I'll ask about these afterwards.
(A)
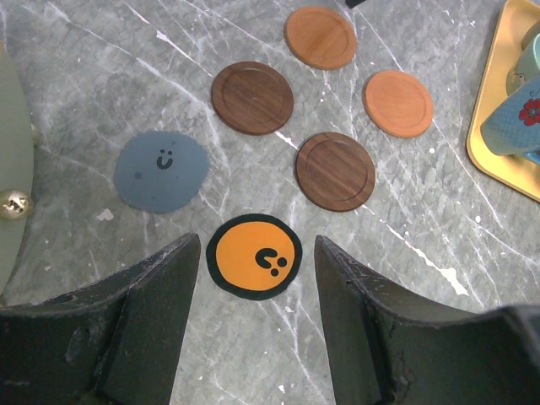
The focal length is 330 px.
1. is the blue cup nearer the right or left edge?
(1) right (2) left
1
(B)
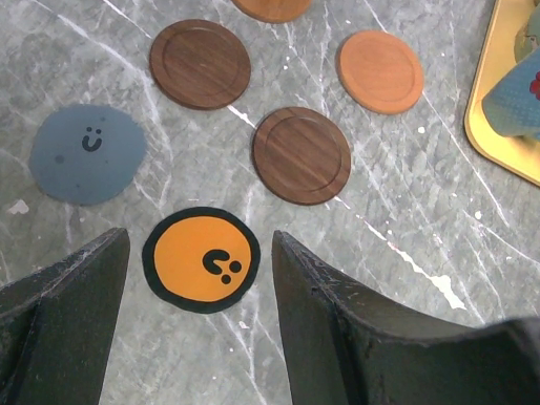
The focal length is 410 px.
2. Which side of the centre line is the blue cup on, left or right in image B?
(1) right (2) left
1
